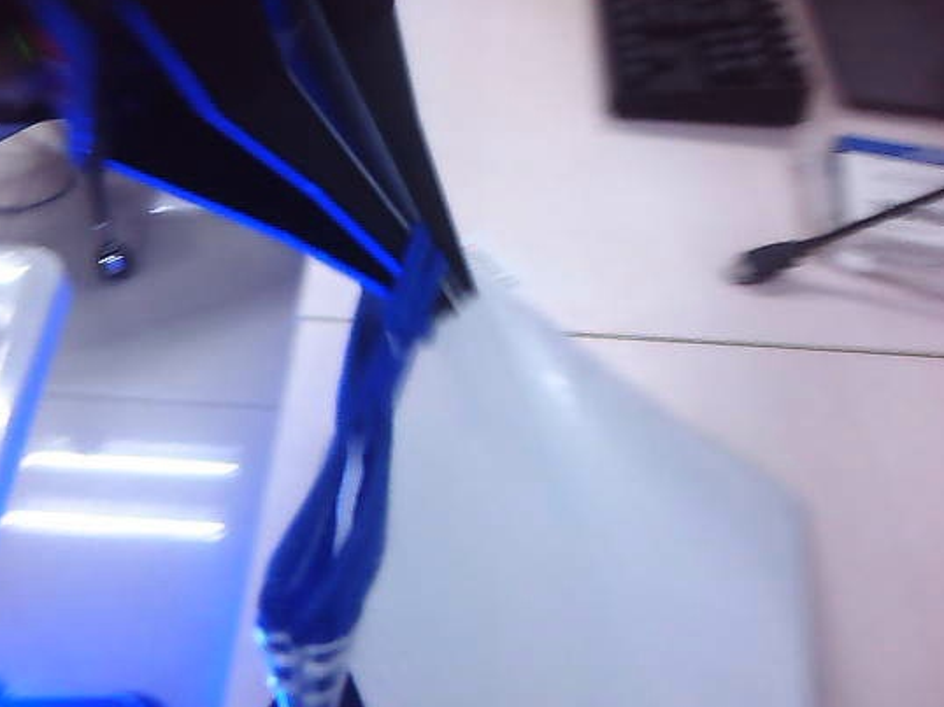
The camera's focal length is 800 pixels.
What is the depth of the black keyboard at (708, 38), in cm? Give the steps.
True span: about 13.1 cm
Edge pixels: (600, 38), (790, 38)
Span in pixels = 790 - 600 = 190 px
Distance from the camera = focal length * true span / span in pixels = 800 * 13.1 / 190 = 55.2 cm
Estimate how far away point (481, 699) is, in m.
0.332
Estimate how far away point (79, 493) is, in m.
1.341
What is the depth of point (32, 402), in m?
0.440
